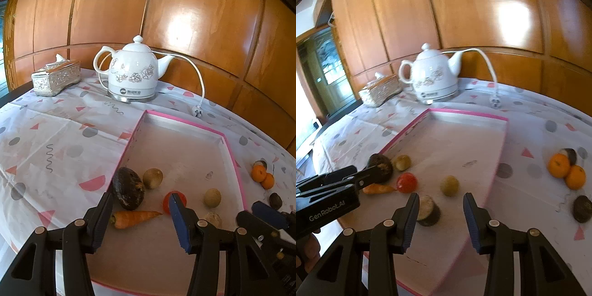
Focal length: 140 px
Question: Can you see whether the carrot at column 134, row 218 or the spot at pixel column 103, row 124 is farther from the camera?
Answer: That would be the spot at pixel column 103, row 124.

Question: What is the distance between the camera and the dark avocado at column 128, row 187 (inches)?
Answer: It's about 5.4 inches away.

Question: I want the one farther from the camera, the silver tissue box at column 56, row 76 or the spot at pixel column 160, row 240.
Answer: I'd go with the silver tissue box at column 56, row 76.

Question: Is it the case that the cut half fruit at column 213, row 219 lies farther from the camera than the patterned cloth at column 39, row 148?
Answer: No.

